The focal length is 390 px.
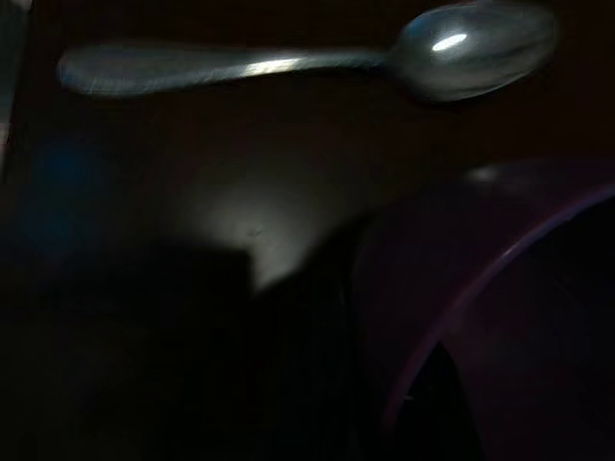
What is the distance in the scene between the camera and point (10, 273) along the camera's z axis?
13.6 cm

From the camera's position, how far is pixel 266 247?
0.149 m

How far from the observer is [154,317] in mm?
143

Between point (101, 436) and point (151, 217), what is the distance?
0.265 feet

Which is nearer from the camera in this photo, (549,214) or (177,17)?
(549,214)

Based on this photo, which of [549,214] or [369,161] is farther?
[369,161]

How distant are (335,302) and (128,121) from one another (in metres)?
0.110

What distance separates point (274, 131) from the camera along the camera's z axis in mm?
150

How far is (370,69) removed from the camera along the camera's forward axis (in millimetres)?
154

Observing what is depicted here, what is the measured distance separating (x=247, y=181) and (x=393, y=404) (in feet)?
0.339

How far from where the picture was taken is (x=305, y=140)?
0.152m

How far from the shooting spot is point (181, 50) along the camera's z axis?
145 mm

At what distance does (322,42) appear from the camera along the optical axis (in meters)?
0.153

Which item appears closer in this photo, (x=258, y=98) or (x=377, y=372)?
(x=377, y=372)

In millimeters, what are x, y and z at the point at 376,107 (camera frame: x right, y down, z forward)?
(27, -48, 155)

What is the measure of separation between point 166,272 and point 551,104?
171 mm

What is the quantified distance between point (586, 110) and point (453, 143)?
0.063 m

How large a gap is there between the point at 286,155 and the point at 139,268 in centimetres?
6.9

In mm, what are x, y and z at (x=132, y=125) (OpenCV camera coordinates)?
(-65, -37, 143)

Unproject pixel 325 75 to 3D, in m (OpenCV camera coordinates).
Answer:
(0.006, -0.059, 0.153)

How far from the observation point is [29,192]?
138 mm
